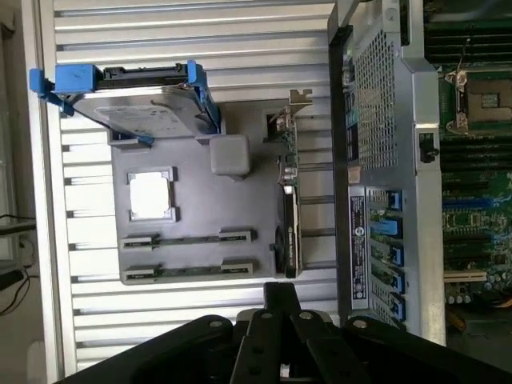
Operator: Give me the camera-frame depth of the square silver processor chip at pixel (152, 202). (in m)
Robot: 0.355
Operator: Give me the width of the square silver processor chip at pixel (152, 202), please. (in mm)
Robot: 47
